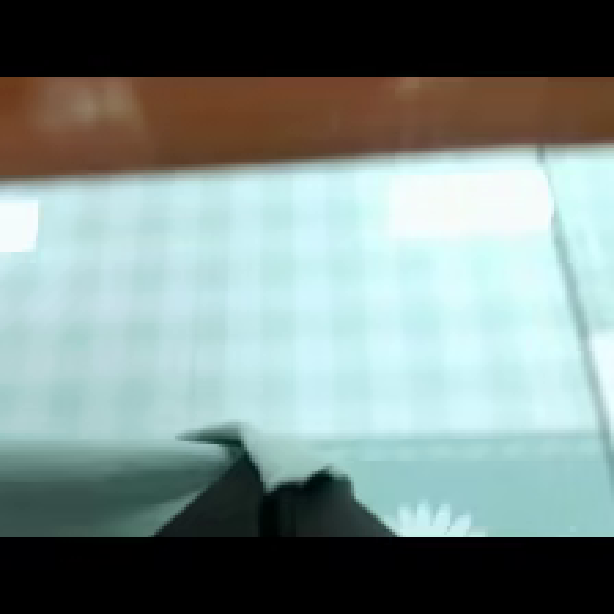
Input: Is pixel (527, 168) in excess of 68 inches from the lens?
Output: no
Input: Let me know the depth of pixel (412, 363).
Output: 0.679 metres
